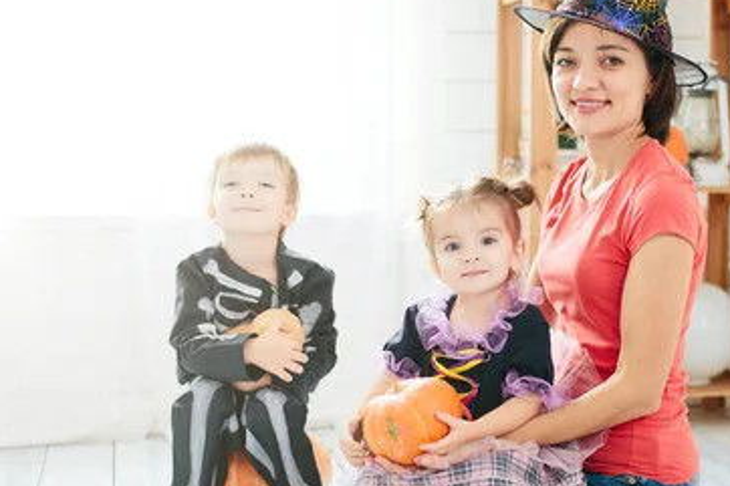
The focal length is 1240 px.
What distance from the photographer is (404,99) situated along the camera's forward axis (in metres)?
3.49

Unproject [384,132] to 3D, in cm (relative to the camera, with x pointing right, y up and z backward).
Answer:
(5, 31, -349)

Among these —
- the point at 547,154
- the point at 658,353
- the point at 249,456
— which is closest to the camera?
the point at 658,353

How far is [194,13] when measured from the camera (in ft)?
11.1

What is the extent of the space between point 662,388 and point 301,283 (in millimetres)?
807

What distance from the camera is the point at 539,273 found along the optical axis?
2387 mm

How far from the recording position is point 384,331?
3.55 m

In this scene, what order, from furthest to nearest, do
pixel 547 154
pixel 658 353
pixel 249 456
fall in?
pixel 547 154
pixel 249 456
pixel 658 353

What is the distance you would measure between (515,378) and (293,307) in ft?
2.00

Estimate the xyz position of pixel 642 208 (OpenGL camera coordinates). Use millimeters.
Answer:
(475, 59, -2103)

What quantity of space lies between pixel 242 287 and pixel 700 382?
5.21 feet

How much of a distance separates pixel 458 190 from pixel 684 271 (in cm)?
41

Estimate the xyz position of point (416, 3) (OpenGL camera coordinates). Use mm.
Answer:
(144, 668, -3458)

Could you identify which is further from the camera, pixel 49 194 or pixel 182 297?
pixel 49 194

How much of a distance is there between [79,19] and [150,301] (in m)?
0.77

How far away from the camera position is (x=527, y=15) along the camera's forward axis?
2.50 metres

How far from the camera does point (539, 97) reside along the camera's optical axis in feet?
10.4

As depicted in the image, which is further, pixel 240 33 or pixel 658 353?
pixel 240 33

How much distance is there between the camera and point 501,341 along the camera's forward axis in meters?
2.12

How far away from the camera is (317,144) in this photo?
137 inches

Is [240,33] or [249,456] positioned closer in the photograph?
[249,456]

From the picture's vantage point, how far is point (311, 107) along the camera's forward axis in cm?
347

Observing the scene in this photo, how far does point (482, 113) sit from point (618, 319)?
62.9 inches
